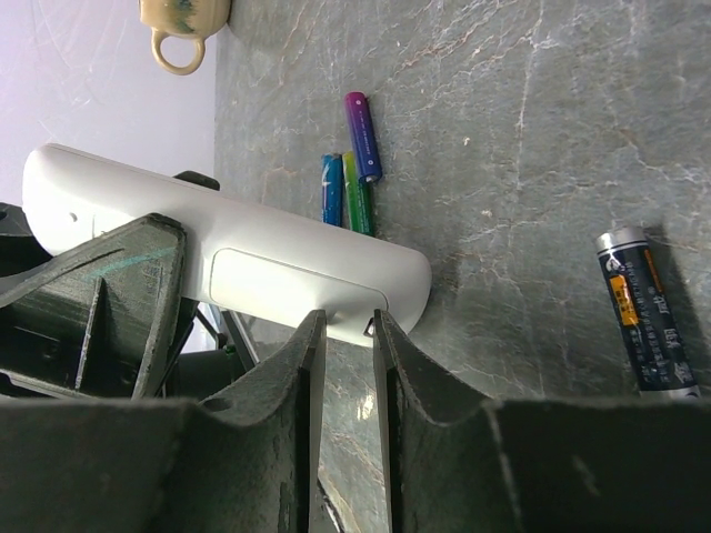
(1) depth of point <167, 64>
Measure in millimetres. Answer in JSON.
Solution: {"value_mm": 473}
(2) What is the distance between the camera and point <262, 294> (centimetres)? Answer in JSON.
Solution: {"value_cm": 14.7}
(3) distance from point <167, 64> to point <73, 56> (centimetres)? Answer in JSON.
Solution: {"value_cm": 16.2}
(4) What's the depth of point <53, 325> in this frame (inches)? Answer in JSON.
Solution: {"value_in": 6.3}
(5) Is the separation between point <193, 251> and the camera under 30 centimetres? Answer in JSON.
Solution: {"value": true}
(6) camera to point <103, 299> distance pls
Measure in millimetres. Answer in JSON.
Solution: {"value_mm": 148}
